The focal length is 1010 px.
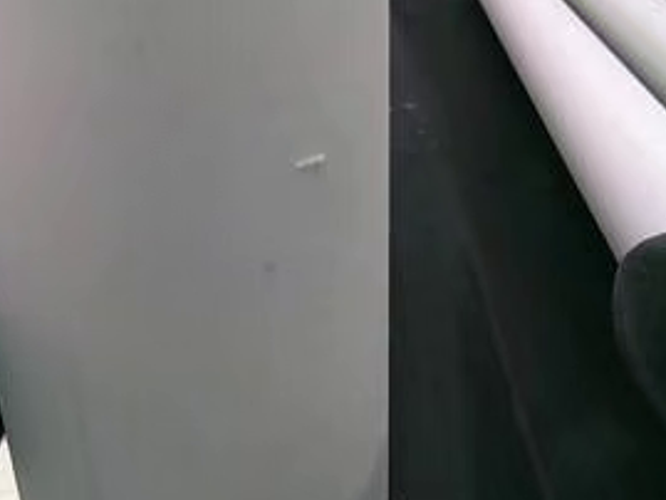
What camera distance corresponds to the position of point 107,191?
0.070m

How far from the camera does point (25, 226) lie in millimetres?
73

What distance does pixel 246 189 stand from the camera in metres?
0.072

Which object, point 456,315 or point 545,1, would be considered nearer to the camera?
point 456,315

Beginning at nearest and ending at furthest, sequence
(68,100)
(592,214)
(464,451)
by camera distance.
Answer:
(68,100) < (464,451) < (592,214)

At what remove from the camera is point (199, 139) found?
2.74 inches

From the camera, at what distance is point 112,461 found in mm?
81

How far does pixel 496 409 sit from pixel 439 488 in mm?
28

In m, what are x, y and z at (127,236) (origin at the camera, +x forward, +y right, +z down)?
(0.072, -0.015, -0.001)

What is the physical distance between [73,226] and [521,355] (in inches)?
7.29

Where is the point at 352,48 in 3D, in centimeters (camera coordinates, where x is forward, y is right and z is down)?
(7.5, 0.1, -1.5)

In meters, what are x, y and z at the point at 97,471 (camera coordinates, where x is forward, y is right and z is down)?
(0.082, -0.019, 0.018)

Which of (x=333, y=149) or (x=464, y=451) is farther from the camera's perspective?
(x=464, y=451)

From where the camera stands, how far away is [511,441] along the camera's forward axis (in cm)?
21.7

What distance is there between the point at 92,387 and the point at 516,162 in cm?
27.1

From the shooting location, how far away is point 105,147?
6.9 centimetres

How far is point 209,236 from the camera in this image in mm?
73

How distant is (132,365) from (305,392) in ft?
0.047

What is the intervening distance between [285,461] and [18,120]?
0.035 m

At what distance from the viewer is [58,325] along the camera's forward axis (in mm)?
76

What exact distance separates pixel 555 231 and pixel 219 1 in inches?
9.43

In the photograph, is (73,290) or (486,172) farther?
(486,172)

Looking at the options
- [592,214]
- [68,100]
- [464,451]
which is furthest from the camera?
[592,214]
